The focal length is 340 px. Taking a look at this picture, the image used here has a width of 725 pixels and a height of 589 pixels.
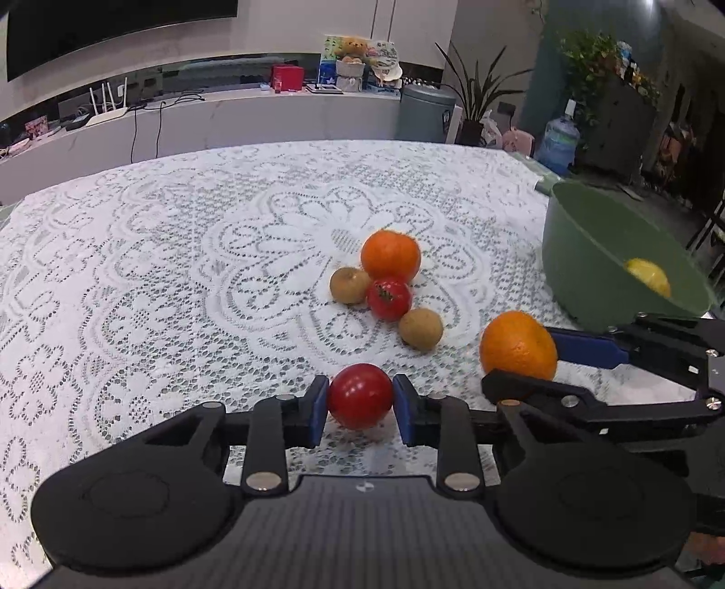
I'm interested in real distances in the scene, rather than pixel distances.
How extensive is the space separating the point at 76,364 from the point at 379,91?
1.766m

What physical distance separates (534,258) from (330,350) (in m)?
0.246

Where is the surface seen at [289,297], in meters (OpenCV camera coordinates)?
(-0.053, -0.004, 0.237)

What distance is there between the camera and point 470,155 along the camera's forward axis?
1.827ft

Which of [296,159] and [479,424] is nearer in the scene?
[479,424]

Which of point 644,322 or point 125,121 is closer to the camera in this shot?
point 644,322

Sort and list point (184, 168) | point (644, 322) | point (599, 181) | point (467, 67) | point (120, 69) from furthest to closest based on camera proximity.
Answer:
point (599, 181) > point (467, 67) > point (120, 69) > point (184, 168) > point (644, 322)

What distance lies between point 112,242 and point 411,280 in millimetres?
282

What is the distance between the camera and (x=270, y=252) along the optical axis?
272 mm

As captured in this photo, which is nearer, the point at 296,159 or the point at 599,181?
the point at 296,159

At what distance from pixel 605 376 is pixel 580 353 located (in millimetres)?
106

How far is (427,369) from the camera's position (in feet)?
0.682

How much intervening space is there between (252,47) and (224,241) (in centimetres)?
157.3

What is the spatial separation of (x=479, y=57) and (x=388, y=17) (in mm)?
660

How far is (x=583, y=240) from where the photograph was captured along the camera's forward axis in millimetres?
208

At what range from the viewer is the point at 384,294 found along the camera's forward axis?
0.212 m

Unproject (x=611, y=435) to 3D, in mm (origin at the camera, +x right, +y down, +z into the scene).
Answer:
(87, 46, 88)

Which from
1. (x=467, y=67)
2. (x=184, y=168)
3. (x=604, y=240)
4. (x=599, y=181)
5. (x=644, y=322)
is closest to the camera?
(x=644, y=322)

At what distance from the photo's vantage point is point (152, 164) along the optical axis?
0.390 meters

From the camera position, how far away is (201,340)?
0.199 metres

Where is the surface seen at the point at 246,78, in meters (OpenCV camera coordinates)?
(-0.595, -1.132, 1.356)

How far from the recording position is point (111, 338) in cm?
18.6

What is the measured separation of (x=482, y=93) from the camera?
1617 mm
